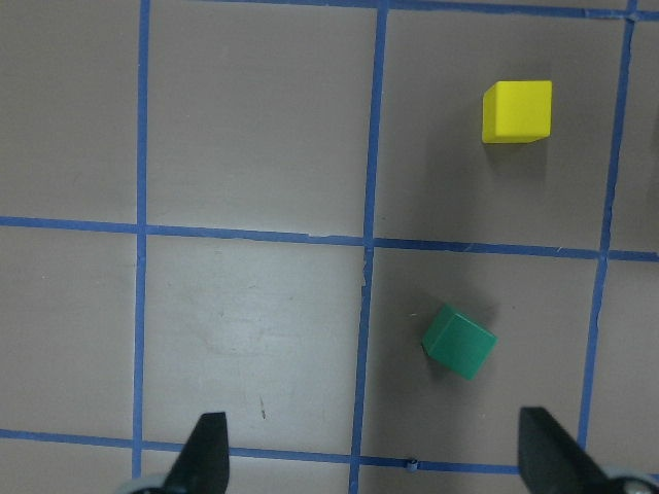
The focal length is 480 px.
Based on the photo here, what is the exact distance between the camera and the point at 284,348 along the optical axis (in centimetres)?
51.0

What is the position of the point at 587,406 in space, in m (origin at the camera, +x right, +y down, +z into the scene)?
(0.270, 0.170, 0.506)

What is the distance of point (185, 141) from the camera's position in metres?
0.492

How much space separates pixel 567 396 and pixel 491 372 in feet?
0.281

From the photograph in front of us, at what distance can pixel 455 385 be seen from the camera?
0.508 metres

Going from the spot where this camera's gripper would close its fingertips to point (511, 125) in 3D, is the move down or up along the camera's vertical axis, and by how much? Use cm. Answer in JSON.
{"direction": "up", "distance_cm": 16.8}

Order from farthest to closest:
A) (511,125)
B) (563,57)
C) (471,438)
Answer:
(471,438)
(563,57)
(511,125)

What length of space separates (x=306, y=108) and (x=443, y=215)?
17.8cm

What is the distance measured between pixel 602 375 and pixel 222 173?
452 millimetres

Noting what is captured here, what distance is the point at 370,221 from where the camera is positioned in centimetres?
49.4

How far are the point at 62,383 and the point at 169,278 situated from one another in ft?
0.558

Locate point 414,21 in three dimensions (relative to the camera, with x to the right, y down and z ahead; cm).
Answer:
(8.0, -22.4, 47.3)

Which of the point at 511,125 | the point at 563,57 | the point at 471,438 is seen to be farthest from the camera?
the point at 471,438

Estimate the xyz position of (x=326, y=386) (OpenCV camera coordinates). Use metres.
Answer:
(-0.008, 0.151, 0.512)

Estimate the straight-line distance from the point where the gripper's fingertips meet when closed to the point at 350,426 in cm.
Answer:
38.1

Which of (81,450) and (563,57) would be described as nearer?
(563,57)

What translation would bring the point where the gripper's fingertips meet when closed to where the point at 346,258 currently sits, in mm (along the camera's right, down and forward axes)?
(1, -45, 338)

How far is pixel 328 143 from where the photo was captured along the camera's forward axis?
19.20 inches

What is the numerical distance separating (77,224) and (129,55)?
0.604 ft

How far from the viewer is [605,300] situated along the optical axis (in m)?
0.495

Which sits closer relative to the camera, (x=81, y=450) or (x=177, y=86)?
(x=177, y=86)

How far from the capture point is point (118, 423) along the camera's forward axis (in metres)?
0.523

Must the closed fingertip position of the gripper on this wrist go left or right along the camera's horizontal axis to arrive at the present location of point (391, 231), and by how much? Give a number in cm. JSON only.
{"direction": "right", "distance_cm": 4.8}

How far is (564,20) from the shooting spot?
0.469 meters

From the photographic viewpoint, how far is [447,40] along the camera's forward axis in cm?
47.4

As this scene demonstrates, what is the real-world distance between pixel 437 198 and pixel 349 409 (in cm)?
24.4
